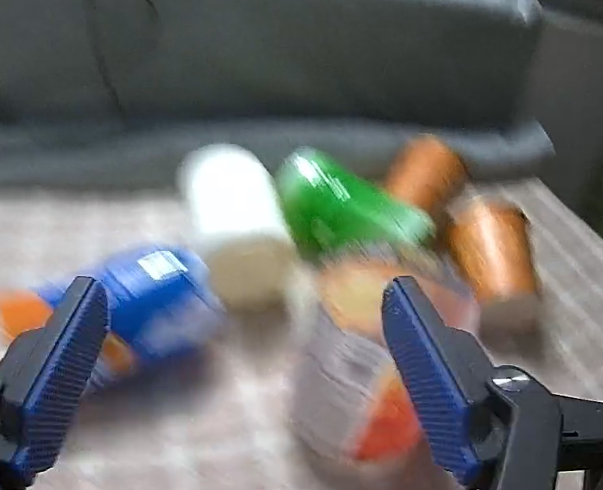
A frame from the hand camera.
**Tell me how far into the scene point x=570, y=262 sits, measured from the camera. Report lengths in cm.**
Approximately 42.6cm.

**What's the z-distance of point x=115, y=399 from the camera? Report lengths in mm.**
Its depth is about 257mm.

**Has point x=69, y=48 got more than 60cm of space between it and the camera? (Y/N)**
N

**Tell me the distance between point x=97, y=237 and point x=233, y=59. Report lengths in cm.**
Somewhere around 20.4cm.

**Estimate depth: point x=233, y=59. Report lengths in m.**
Roughly 0.420m.

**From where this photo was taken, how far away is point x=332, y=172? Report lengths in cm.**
Roughly 37.5cm from the viewpoint.

